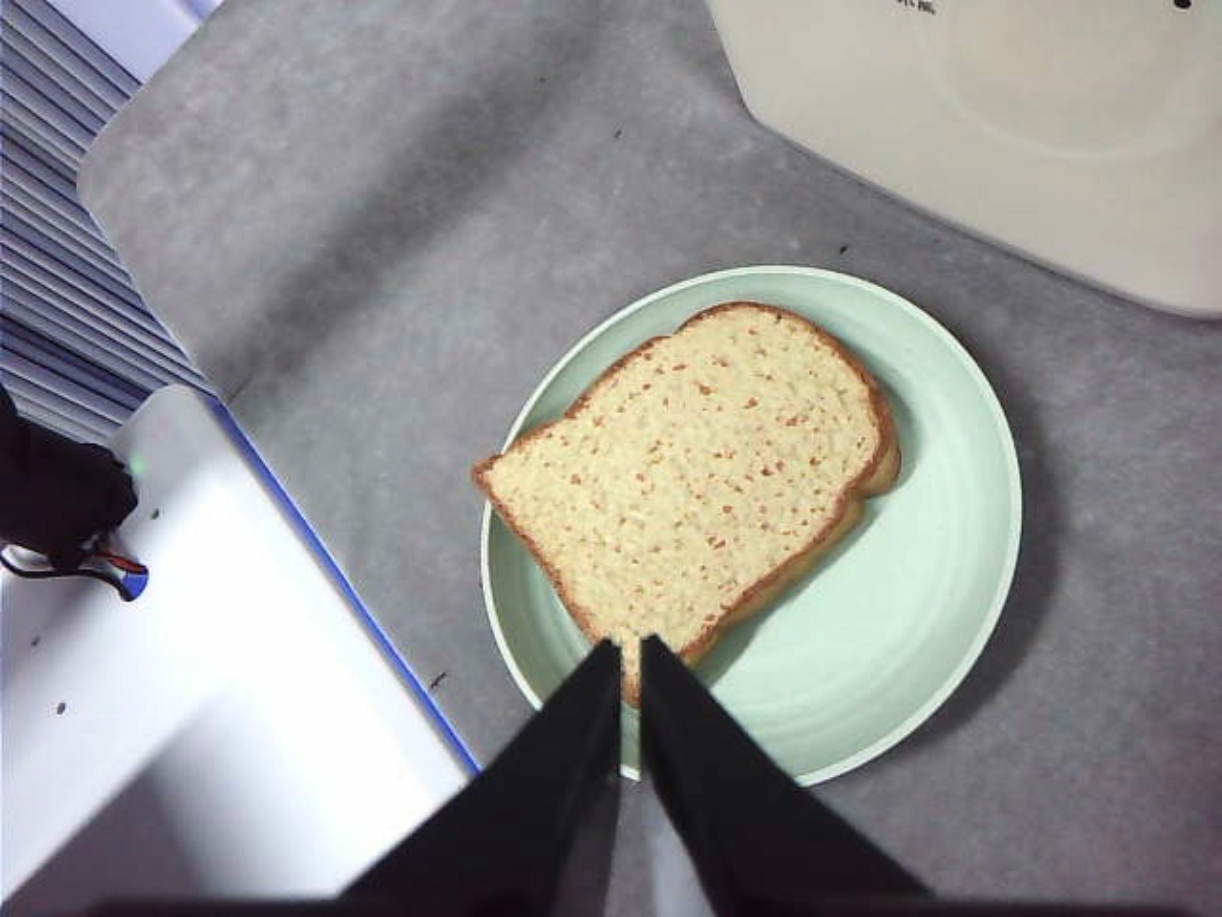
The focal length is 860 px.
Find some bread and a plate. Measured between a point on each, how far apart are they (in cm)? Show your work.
Bread: at (722, 453), depth ≈ 31.7 cm
Plate: at (829, 677), depth ≈ 29.7 cm
Gap across the image ≈ 8.4 cm
Depth gap = 31.7 - 29.7 = 2.0 cm
Total distance = √(gap across the image² + depth gap²) = √(8.4² + 2.0²) = 8.6 cm
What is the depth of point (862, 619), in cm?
30.0
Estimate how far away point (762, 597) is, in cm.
29.7
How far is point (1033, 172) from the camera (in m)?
0.27
